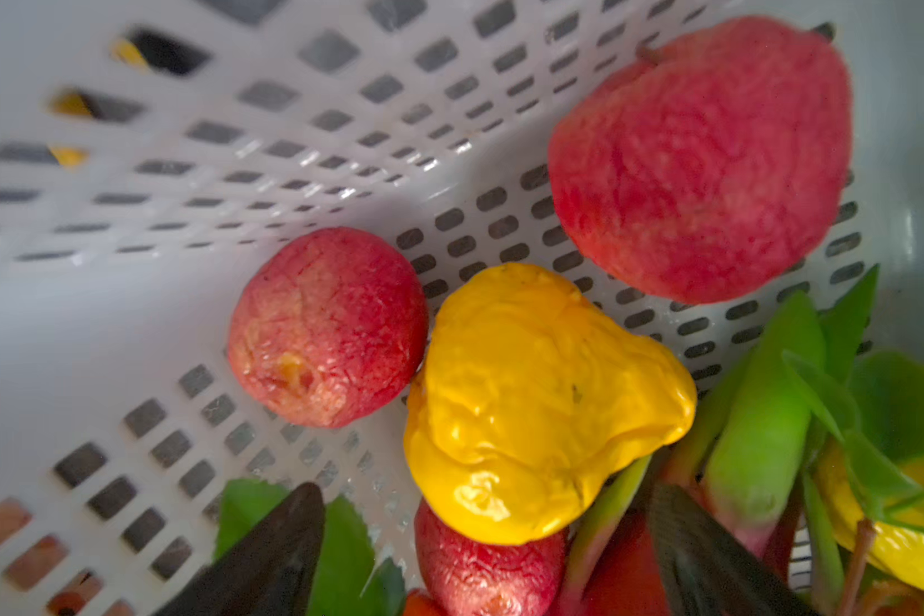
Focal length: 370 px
[request] If a scanner swept across the photo starting from its left edge, which would it reach first, the bigger red fruit at (x=698, y=160) or the small red fruit at (x=329, y=326)?
[reply] the small red fruit
[request] Sweeping the gripper from the image's right edge toward its left edge, which object does it meet first, the yellow pear at (x=537, y=401) or the bigger red fruit at (x=698, y=160)?
[reply] the bigger red fruit
[request] If you cropped inward from the right edge of this photo, which would be cut off first, the small red fruit at (x=329, y=326) or the yellow pear at (x=537, y=401)?
[reply] the yellow pear
